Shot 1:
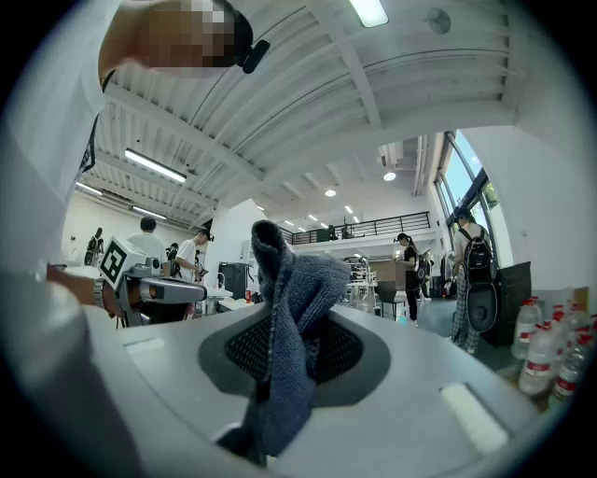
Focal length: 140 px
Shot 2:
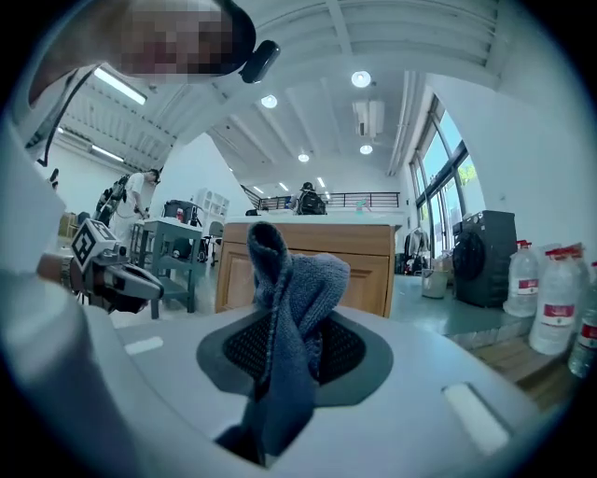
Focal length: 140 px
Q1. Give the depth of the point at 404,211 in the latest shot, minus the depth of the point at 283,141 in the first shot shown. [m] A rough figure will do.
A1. 3.4 m

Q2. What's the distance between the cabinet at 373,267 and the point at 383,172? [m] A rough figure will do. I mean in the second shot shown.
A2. approx. 7.8 m

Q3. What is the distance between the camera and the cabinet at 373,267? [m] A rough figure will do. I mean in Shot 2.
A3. approx. 0.3 m

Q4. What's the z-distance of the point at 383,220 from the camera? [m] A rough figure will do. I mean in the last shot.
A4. approx. 0.3 m

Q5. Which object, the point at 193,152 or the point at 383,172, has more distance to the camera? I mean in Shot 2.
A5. the point at 383,172

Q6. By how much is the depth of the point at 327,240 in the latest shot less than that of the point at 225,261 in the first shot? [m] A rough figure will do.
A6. 3.0 m

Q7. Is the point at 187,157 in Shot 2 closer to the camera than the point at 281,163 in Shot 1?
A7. no

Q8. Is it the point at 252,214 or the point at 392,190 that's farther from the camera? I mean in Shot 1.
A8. the point at 392,190

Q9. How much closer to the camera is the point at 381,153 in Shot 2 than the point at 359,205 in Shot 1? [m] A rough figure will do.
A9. 1.5 m

